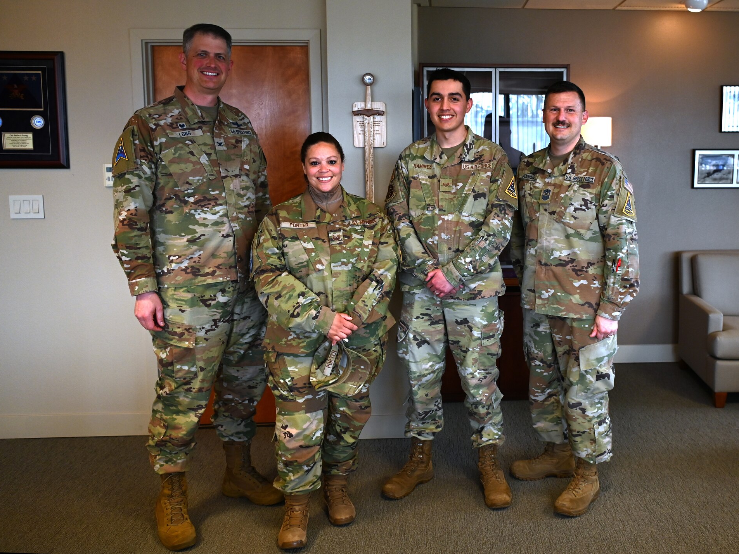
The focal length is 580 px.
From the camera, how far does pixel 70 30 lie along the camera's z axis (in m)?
2.96

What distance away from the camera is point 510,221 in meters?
2.38

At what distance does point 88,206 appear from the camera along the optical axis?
306 cm

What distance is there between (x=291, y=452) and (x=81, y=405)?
64.7 inches

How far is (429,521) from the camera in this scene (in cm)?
231

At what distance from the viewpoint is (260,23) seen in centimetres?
303

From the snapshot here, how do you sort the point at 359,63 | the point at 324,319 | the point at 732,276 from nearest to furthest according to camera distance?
the point at 324,319
the point at 359,63
the point at 732,276

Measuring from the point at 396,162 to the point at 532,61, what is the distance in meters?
2.10

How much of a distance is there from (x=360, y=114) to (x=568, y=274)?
130 centimetres

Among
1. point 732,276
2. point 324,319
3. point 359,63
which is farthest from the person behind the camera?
point 732,276

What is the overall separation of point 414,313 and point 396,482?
2.45 feet

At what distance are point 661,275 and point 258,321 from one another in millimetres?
3299

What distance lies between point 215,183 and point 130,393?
5.14ft

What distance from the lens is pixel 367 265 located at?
221 cm

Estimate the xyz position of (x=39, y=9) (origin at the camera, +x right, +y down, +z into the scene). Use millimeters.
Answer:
(-1679, -1362, 2939)

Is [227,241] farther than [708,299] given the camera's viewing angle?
No

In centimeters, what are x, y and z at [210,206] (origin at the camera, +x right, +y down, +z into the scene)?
(-61, -27, 221)

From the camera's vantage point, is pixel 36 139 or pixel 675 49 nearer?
pixel 36 139

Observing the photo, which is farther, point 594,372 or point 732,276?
point 732,276

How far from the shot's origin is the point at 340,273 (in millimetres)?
2173

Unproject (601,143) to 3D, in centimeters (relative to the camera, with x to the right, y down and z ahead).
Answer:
(160, -92, 395)

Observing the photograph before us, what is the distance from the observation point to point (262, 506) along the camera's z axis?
2460 millimetres

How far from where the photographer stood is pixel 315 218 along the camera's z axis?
7.25ft
